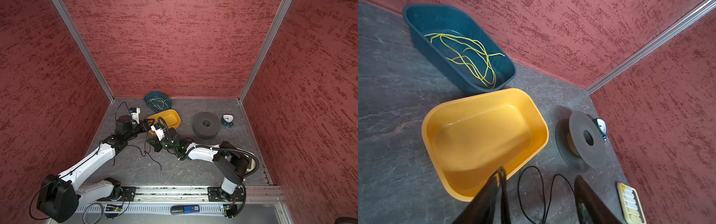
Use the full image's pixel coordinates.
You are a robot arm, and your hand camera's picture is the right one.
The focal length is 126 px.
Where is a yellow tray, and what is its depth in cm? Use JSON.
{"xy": [482, 135], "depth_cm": 29.4}
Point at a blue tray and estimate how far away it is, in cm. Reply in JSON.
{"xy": [421, 19], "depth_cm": 29.6}
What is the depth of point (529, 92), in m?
0.47
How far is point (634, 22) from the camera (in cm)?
50.1
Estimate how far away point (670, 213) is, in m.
0.53
